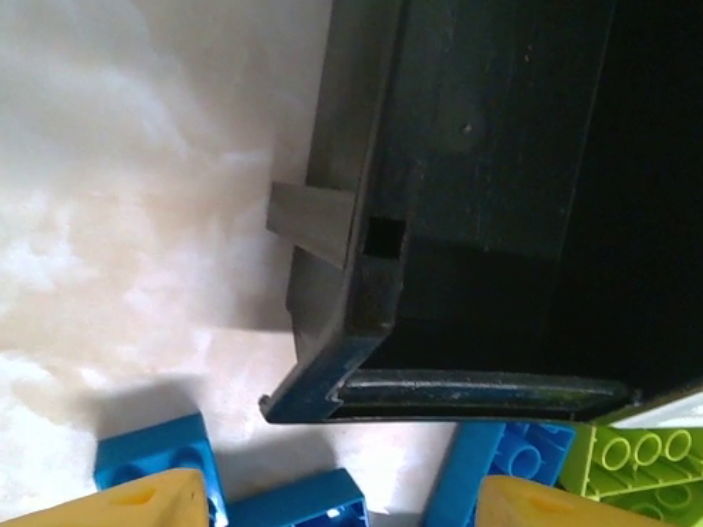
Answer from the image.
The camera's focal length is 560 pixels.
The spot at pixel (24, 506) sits 6 inches from the camera.
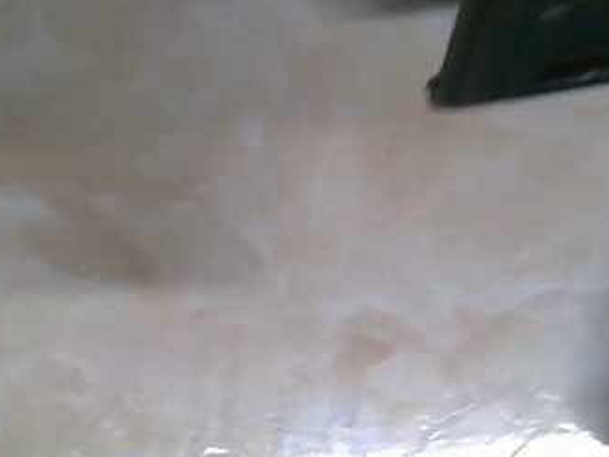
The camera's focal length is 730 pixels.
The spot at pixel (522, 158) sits 6 inches from the camera.
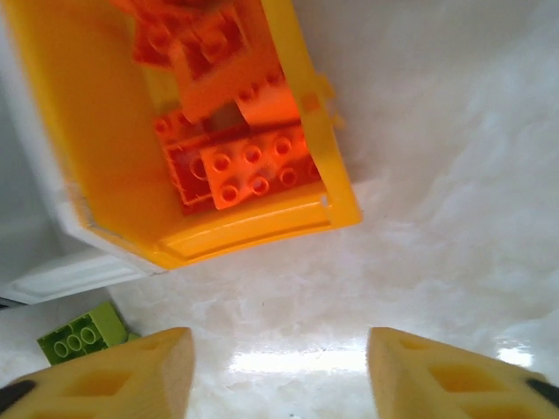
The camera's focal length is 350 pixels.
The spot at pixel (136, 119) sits 8 inches from the camera.
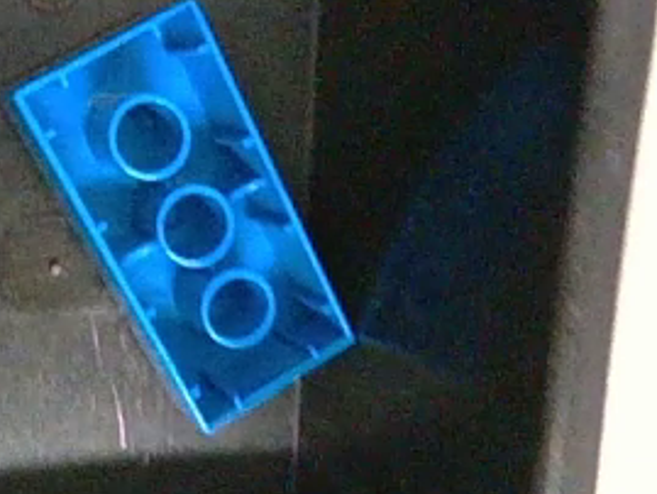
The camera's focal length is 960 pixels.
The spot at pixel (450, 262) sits 6 inches from the camera.
